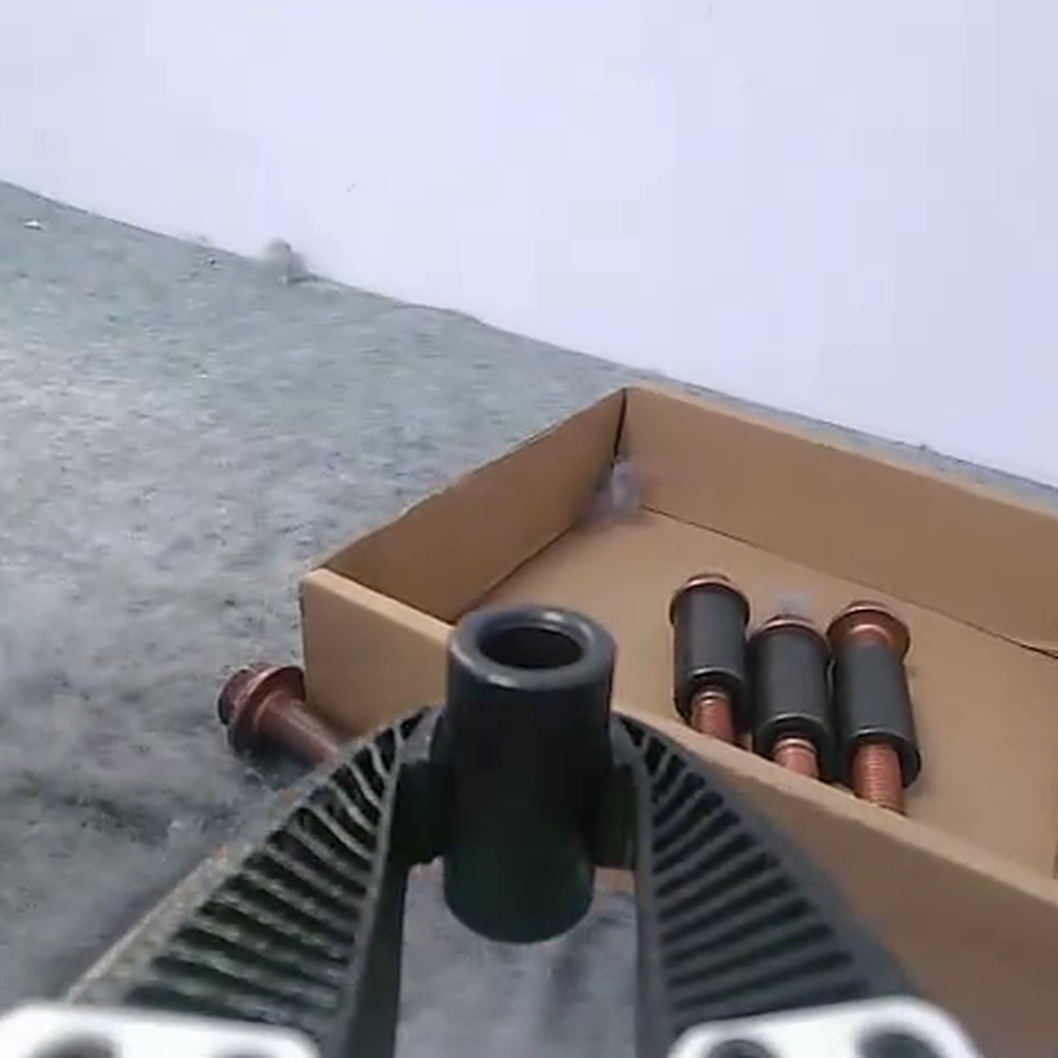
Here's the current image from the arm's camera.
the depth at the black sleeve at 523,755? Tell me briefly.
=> About 0.103 metres from the camera.
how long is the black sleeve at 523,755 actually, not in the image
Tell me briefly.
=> Maybe 0.038 metres.
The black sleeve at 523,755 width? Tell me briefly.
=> roughly 0.018 metres
